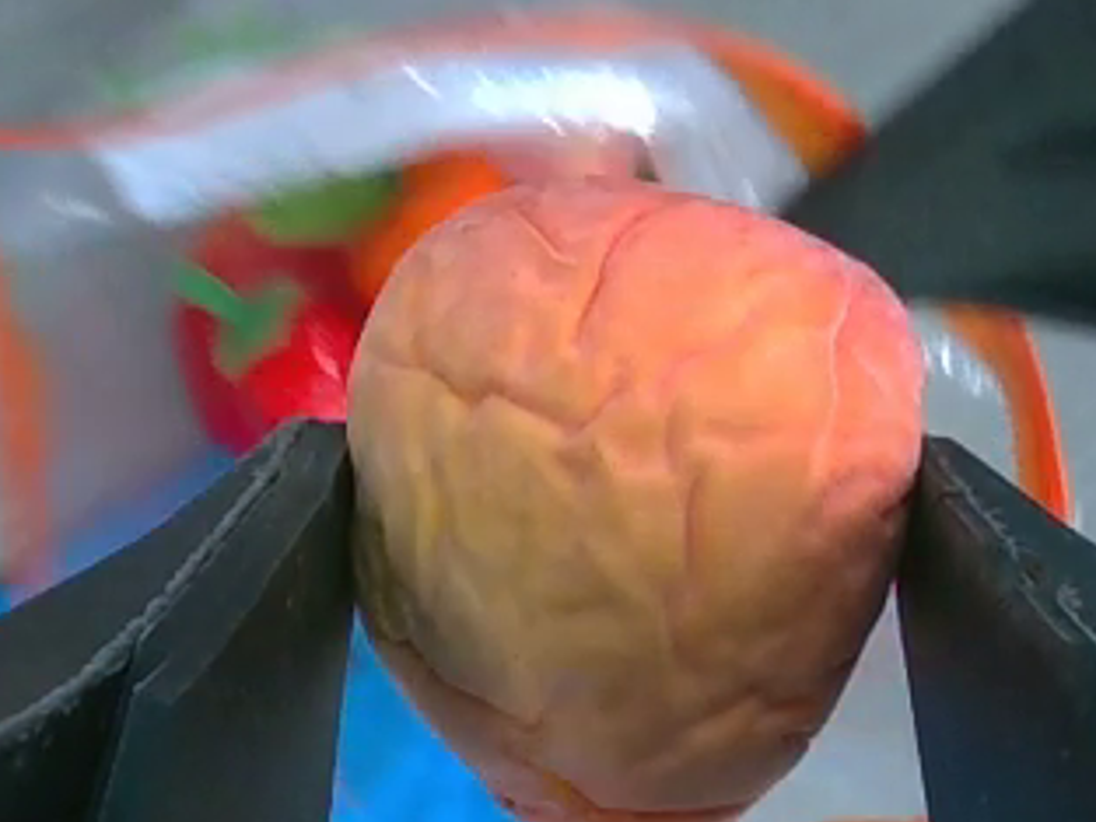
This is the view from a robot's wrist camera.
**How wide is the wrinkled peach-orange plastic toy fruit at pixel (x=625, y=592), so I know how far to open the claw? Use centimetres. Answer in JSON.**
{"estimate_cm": 5.4}

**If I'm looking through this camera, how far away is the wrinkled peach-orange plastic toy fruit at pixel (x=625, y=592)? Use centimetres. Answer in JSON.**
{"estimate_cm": 11.8}

